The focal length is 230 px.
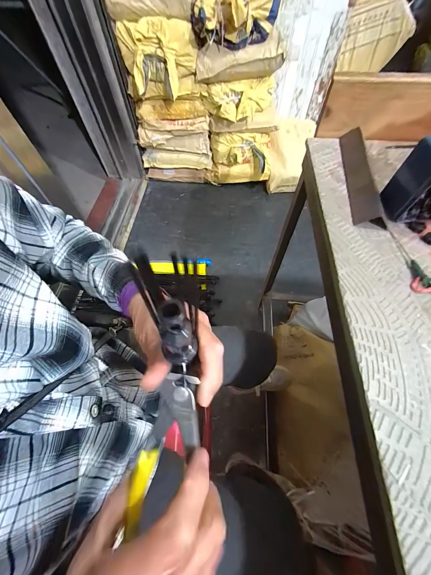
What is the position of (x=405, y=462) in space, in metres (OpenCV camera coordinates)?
(0.169, 0.156, 0.202)

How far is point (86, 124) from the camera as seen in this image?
1496mm

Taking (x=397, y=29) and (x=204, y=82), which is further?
(x=397, y=29)

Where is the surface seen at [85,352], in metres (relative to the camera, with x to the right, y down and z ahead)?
(-0.140, 0.070, 0.243)

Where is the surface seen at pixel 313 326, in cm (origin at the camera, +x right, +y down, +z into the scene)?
(42.3, 17.0, 97.3)

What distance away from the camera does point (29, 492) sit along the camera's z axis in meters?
0.182

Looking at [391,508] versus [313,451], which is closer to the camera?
[391,508]

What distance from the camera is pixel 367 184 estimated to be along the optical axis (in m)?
0.358

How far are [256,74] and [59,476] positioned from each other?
1679 mm

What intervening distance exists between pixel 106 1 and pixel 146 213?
0.937 metres

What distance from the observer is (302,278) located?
122.2 cm

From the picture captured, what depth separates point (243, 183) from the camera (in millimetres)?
1691

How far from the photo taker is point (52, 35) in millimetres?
1154

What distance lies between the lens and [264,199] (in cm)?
162.6

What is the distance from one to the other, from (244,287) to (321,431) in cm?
70.0

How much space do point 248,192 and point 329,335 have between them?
3.939 ft

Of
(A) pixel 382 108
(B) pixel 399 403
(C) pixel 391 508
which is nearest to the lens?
(C) pixel 391 508

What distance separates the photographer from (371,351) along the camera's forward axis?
0.250 m

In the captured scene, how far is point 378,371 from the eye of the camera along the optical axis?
0.789 ft

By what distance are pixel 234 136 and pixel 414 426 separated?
64.78 inches

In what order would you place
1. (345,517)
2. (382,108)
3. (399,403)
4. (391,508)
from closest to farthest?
(391,508) → (399,403) → (382,108) → (345,517)

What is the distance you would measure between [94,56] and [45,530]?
178.0 centimetres

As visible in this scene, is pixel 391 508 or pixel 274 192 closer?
pixel 391 508
